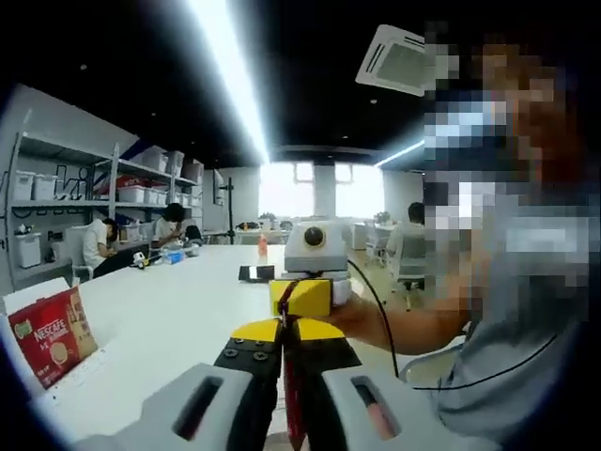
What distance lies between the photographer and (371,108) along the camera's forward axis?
240.4cm

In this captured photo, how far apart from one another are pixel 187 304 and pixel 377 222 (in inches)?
181.33

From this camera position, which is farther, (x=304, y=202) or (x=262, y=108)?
(x=304, y=202)

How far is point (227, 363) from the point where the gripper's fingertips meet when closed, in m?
0.07

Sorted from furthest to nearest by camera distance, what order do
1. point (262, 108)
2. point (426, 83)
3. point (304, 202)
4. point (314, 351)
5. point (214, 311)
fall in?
1. point (304, 202)
2. point (262, 108)
3. point (426, 83)
4. point (214, 311)
5. point (314, 351)

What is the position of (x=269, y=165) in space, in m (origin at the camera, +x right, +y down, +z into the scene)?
(-0.613, -1.664, 5.172)

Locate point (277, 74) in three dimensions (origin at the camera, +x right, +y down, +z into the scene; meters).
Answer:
(-0.176, -1.785, 1.809)

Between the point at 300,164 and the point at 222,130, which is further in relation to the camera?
the point at 300,164

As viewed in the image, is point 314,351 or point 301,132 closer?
point 314,351

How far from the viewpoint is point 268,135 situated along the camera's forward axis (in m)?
3.73

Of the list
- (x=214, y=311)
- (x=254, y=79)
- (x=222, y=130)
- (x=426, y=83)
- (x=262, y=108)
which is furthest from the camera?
(x=222, y=130)

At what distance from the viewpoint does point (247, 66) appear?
5.263 ft

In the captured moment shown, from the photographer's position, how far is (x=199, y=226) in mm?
4488

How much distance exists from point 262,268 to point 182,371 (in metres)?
0.64

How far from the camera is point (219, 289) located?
0.76 metres

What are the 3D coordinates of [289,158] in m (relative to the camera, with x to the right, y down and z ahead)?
(-0.077, -1.846, 5.089)

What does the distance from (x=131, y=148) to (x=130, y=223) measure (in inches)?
52.44

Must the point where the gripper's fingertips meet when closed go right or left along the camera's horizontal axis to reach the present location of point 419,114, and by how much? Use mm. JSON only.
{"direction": "right", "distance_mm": 1956}

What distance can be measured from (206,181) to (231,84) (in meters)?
3.64

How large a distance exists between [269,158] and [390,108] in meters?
3.49

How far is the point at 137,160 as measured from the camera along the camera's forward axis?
8.623 ft

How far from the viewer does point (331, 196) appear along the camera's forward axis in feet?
16.91

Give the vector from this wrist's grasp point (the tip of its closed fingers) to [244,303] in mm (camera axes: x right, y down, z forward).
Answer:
(-166, 216, 524)

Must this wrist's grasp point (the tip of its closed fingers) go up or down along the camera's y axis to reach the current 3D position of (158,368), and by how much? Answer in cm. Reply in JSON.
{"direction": "down", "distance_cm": 24.5}

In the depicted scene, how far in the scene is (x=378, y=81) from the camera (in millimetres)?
1536

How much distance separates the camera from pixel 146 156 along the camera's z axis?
2751mm

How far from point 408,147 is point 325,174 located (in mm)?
2342
